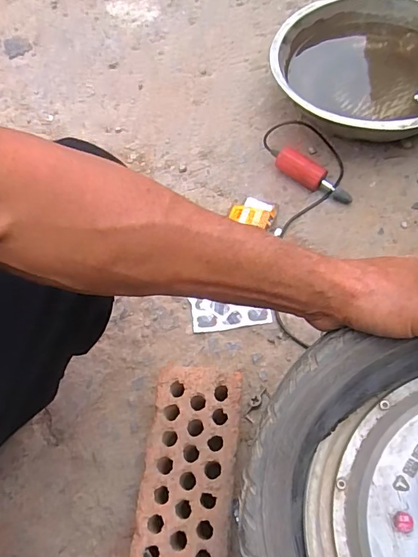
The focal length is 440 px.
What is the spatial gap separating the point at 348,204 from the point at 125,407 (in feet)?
1.669

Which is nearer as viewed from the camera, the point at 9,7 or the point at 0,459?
the point at 0,459

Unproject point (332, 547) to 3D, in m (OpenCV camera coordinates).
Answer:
(0.093, 0.201, 0.310)

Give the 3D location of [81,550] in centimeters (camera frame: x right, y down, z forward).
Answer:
(-16.5, 35.6, 56.0)

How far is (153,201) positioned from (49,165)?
0.208 feet

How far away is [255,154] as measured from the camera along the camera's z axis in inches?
33.38

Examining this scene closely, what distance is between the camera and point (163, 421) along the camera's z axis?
0.541 m

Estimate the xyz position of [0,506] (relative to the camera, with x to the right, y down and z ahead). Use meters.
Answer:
(-0.281, 0.309, 0.591)

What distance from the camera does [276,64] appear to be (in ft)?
2.686

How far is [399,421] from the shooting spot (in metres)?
0.311

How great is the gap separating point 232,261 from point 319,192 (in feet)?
1.792

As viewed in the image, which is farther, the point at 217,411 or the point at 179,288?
the point at 217,411

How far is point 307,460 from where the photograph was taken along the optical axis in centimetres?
31.6

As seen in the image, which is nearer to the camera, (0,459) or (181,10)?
(0,459)

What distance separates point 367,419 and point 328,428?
34mm

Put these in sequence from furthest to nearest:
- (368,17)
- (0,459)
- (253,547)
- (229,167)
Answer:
1. (368,17)
2. (229,167)
3. (0,459)
4. (253,547)

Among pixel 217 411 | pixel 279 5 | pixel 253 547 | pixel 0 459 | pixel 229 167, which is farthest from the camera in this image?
pixel 279 5

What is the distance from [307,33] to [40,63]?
594 mm

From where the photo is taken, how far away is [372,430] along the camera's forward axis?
323 mm

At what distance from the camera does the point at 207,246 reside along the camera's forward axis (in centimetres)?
29.5

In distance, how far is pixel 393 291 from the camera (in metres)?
0.301

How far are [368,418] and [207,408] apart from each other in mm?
254

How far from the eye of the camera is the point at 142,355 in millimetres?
676
